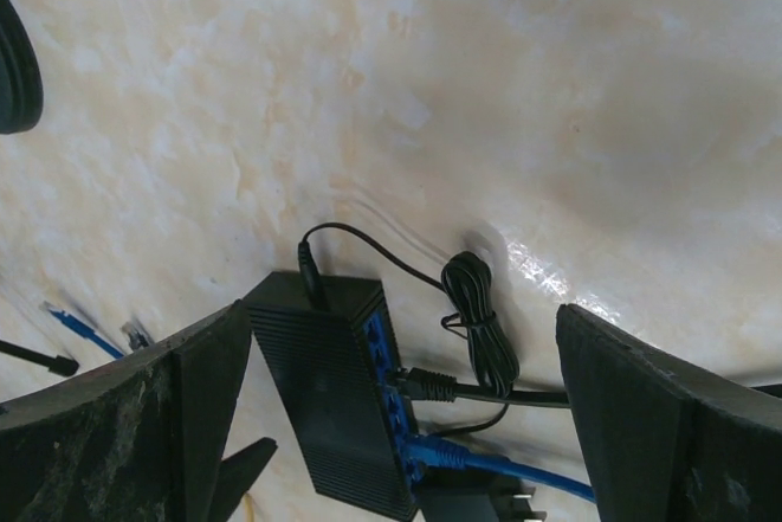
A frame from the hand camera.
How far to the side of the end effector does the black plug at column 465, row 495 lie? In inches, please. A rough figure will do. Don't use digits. right one inch
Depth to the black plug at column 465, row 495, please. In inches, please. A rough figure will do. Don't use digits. ten inches
